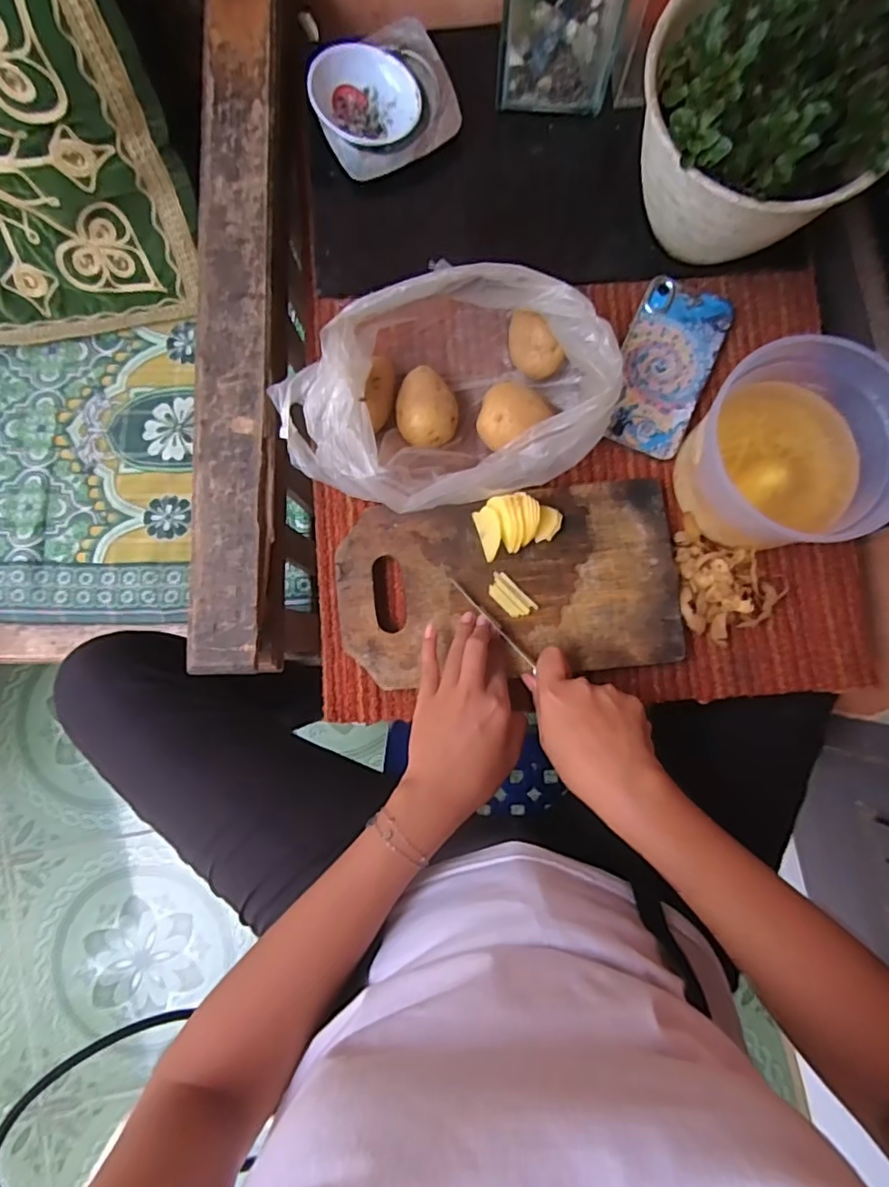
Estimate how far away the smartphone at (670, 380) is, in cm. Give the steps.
Edges: (694, 291), (628, 449)
Real size parallel to the image plane: about 14.7 cm
Size in the image = sqrt((694 - 628)^2 + (449 - 291)^2) = 171 px
Focal length: about 570 px
Distance from the camera = focal length * real size / size in the image = 570 * 14.7 / 171 = 49.0 cm
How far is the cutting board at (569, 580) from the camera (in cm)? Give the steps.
Edges: (337, 604), (676, 569)
Real size parallel to the image plane: about 27.9 cm
Size in the image = sqrt((676 - 337)^2 + (604 - 569)^2) = 341 px
Distance from the camera = focal length * real size / size in the image = 570 * 27.9 / 341 = 46.6 cm
